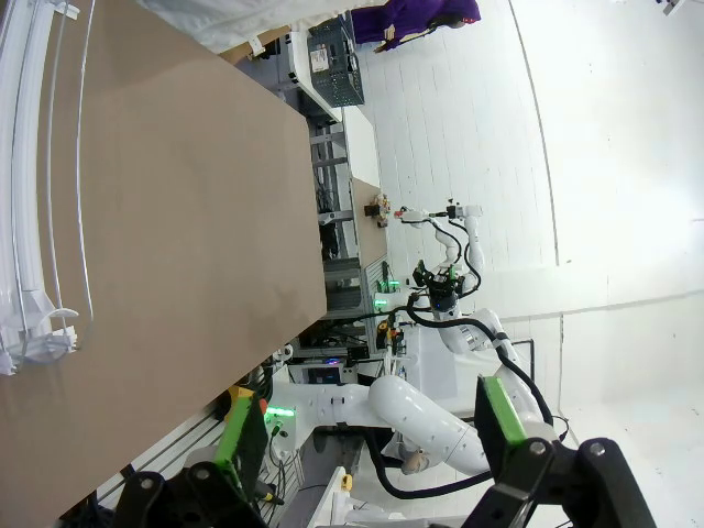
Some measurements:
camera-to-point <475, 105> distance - 3.89 m
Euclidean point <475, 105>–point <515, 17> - 1.27 m
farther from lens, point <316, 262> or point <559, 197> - point <559, 197>
